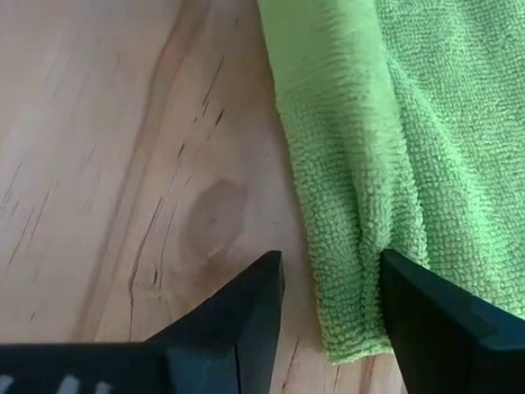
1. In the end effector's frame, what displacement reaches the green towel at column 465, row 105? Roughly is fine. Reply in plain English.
In gripper coordinates, the offset from the fingertips to the green towel is 5 centimeters to the right, 4 centimeters up and 3 centimeters forward.
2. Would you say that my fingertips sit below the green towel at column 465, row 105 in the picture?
Yes.
